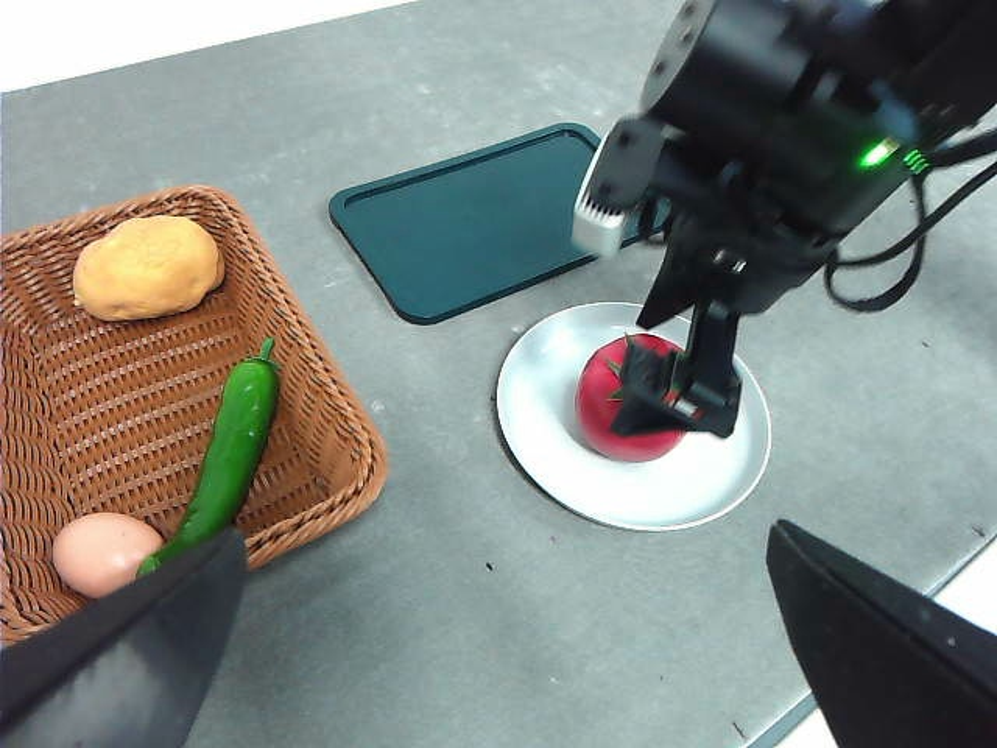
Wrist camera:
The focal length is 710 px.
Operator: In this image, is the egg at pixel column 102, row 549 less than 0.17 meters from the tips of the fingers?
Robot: No.
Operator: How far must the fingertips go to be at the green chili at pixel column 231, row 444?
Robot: Around 0.333 meters.
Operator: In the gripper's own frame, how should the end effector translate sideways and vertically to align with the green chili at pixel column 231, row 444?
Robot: 0.163 meters left and 0.112 meters down.
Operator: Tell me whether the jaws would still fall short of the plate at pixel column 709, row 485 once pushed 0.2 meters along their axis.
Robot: Yes.
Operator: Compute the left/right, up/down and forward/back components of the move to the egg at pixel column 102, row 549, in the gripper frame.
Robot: 0.208 meters left, 0.139 meters down and 0.202 meters forward.
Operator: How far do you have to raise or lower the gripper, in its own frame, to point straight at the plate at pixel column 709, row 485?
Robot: 0.158 meters down.
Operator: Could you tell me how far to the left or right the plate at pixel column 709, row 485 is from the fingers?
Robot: 0.129 meters right.
